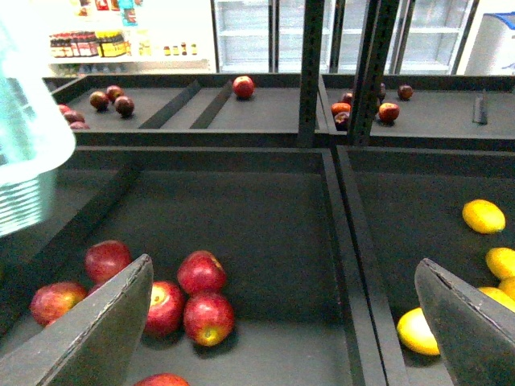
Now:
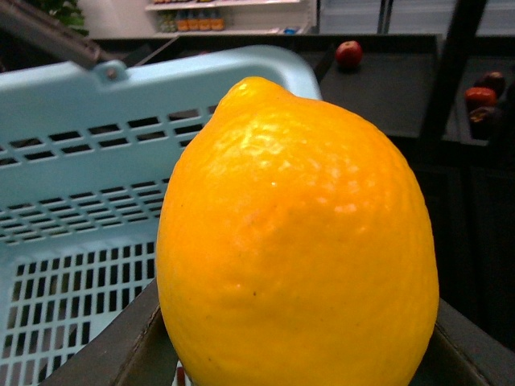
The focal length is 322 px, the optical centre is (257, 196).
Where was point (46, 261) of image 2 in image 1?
out of view
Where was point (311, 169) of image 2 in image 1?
out of view
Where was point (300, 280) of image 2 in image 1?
out of view
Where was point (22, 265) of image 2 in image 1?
out of view
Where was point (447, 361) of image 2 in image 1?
on the gripper
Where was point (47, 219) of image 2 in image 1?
out of view
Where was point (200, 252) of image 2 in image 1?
out of view
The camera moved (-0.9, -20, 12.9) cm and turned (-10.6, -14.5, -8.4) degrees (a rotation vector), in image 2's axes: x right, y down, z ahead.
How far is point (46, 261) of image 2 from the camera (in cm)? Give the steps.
Match in image 1: out of view, so can't triangulate
Depth by eye ~ 33.7 cm
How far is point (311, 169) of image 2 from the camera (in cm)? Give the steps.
Match in image 1: out of view, so can't triangulate
Depth by eye ~ 6.1 cm
